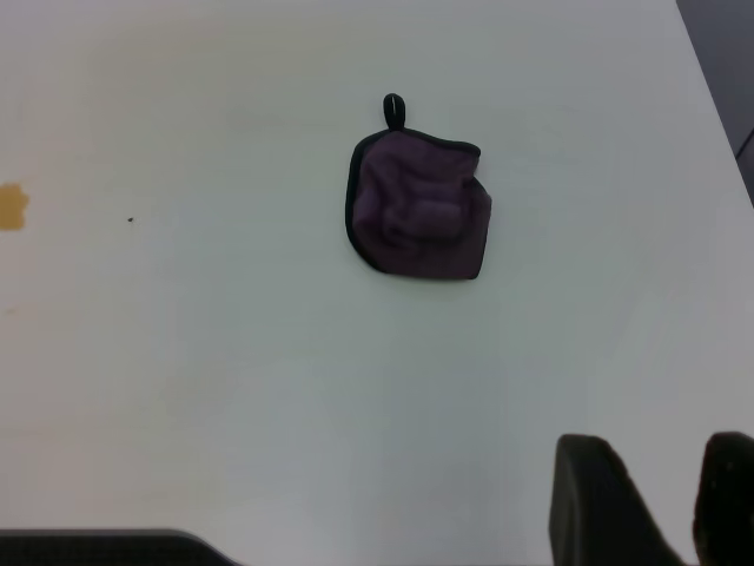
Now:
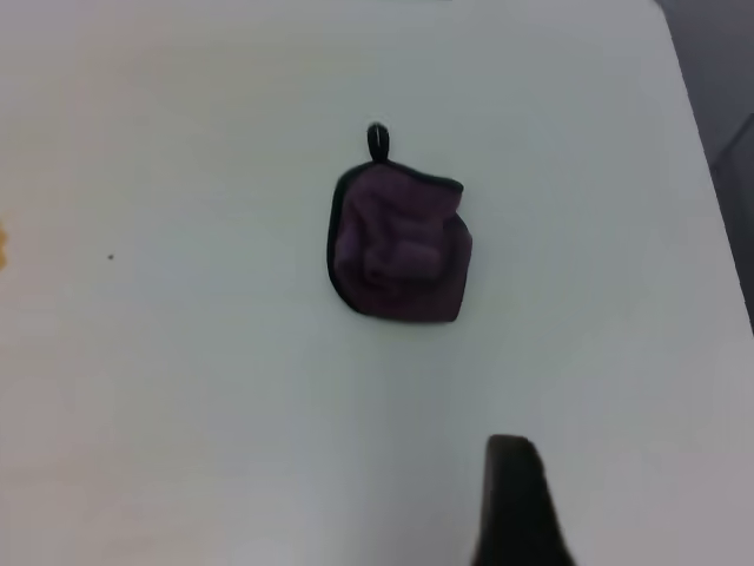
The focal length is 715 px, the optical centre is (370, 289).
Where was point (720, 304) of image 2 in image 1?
[744, 263]
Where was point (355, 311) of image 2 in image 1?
[374, 269]
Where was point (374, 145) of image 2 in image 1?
[390, 114]
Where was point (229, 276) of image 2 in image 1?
[246, 238]
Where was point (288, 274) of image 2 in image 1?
[306, 235]
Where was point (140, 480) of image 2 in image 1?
[156, 431]
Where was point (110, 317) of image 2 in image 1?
[127, 276]
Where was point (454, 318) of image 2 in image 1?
[474, 276]
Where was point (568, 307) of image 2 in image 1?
[590, 266]
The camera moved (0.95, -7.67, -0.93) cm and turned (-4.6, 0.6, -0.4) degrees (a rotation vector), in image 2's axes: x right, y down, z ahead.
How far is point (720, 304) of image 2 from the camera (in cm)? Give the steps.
Match in image 1: (744, 263)
Lens distortion: small
Without the rotation = (744, 263) rotated by (4.6, -0.6, 0.4) degrees = (737, 208)
Shift in y = 208 - 304 = -96 px
Pixels from centre = 208 - 289 = -81 px
Depth = (focal length * move down - pixels from centre * move ahead) / shift = (715 * (-7.67) - (-81) * (-0.93)) / (-96) = (-5484.05 - 75.33) / (-96) = -5559.38 / (-96) = 57.9 cm
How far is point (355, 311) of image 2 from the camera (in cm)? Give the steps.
Match in image 1: (374, 269)
Lens distortion: small
Without the rotation = (374, 269) rotated by (4.6, -0.6, 0.4) degrees = (367, 211)
Shift in y = 211 - 311 = -100 px
Pixels from centre = 211 - 289 = -78 px
Depth = (focal length * move down - pixels from centre * move ahead) / shift = (715 * (-7.67) - (-78) * (-0.93)) / (-100) = (-5484.05 - 72.54) / (-100) = -5556.59 / (-100) = 55.6 cm
